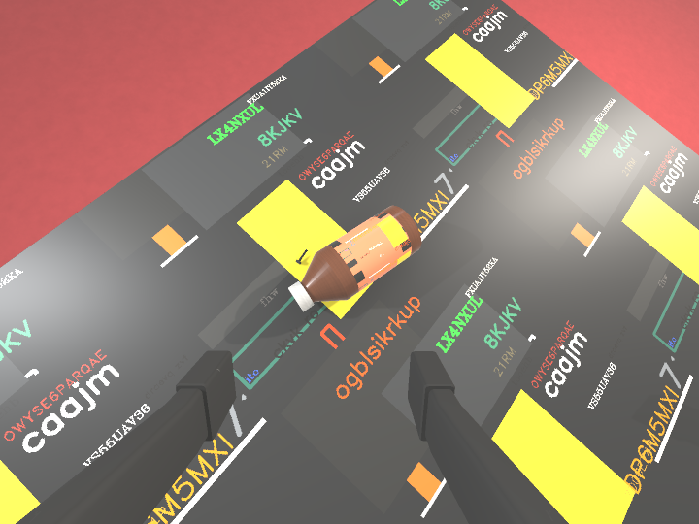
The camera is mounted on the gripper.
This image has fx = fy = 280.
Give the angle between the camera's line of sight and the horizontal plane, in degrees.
74 degrees
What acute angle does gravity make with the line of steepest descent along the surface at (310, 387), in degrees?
90 degrees
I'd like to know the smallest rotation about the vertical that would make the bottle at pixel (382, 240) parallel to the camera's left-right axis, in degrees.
35 degrees
